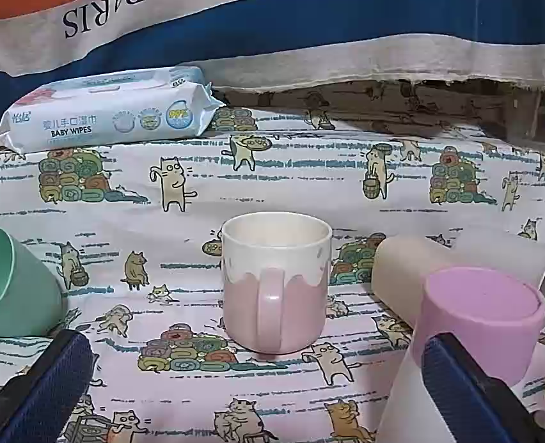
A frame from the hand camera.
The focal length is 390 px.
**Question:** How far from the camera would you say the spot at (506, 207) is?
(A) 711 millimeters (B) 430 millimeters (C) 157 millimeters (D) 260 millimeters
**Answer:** (B) 430 millimeters

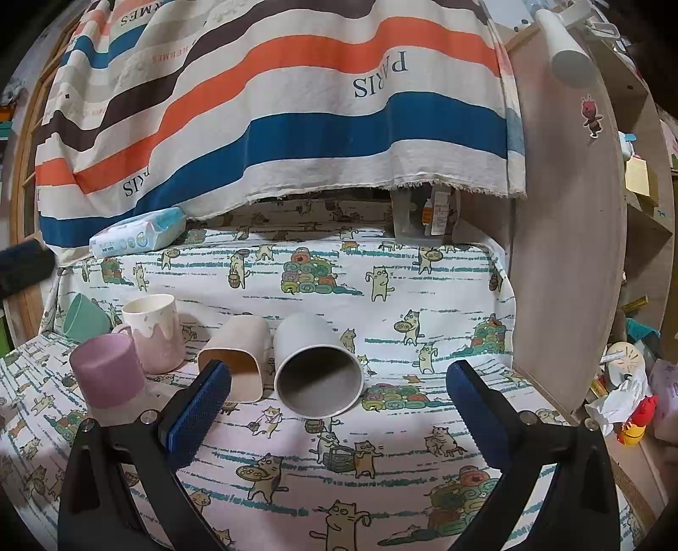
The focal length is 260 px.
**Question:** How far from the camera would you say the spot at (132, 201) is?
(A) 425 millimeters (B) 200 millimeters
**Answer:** (A) 425 millimeters

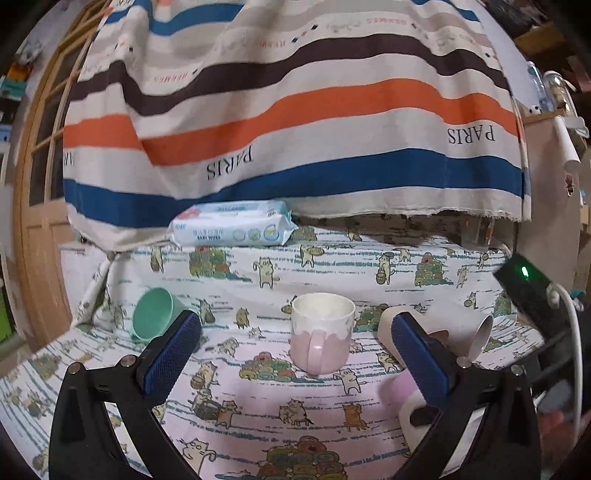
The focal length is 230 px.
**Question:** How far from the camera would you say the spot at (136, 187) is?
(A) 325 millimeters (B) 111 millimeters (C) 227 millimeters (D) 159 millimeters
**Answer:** (A) 325 millimeters

